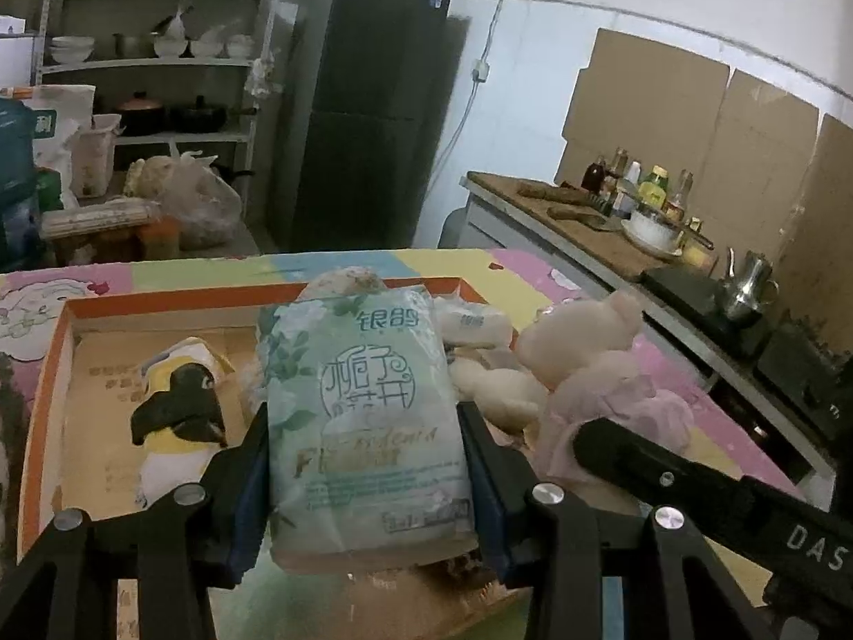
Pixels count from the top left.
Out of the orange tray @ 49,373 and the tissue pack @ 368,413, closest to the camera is the tissue pack.
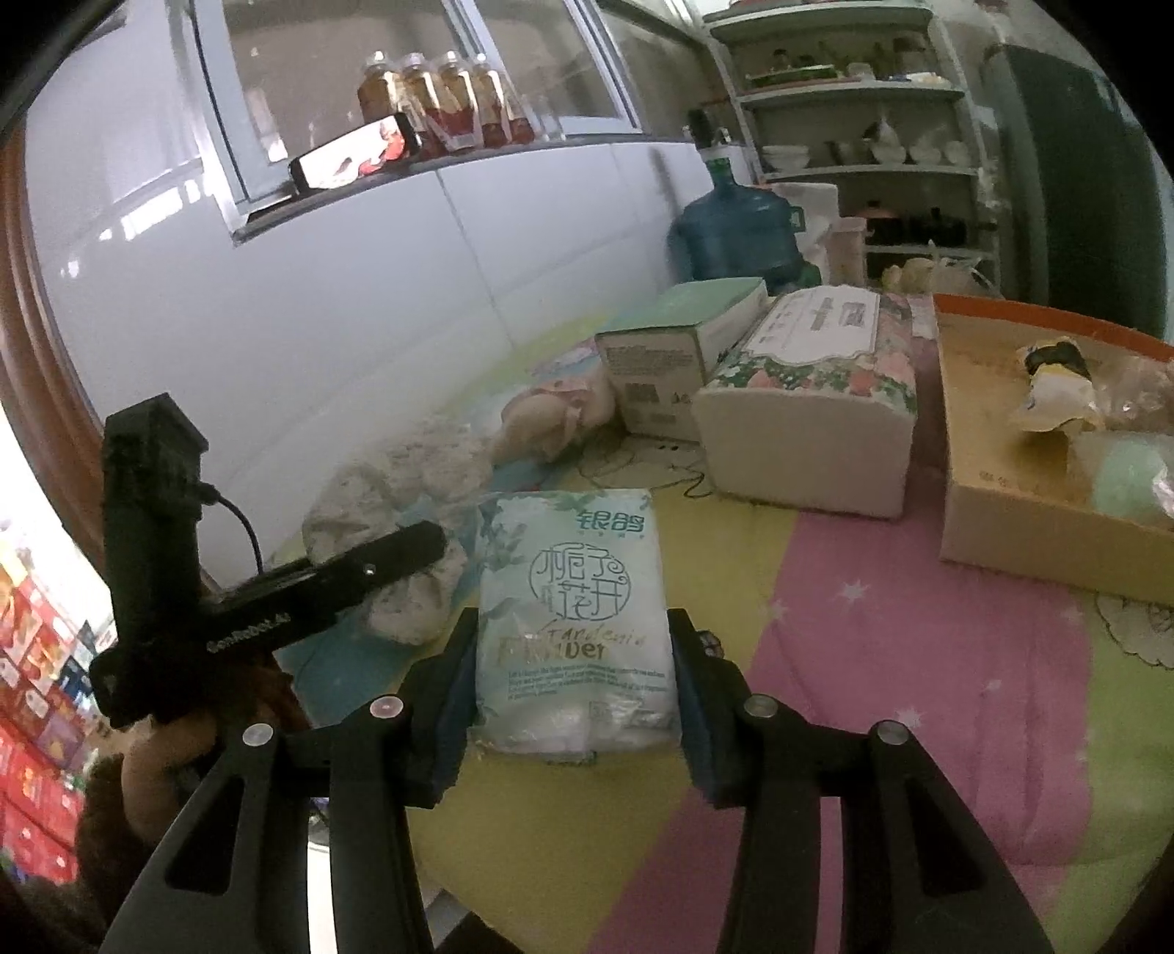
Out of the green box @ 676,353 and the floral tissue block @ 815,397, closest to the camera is the floral tissue block.
